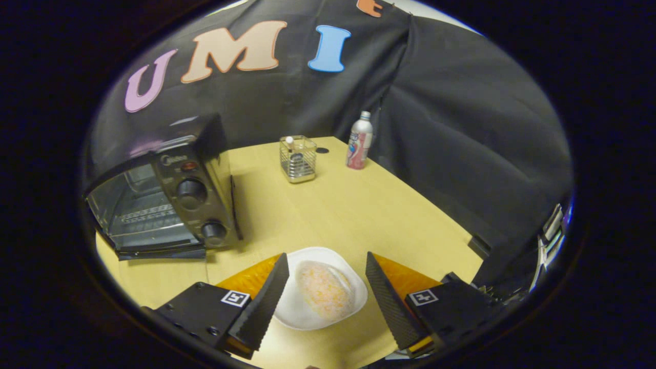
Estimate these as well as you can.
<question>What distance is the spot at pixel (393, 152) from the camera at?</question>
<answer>853 millimeters</answer>
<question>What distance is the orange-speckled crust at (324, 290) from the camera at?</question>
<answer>152 millimeters</answer>
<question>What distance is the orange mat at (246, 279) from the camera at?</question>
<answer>87 millimeters</answer>
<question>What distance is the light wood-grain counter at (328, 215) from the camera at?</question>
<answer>324 millimeters</answer>
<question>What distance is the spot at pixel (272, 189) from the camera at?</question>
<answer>359 millimeters</answer>
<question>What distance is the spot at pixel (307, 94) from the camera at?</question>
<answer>551 millimeters</answer>
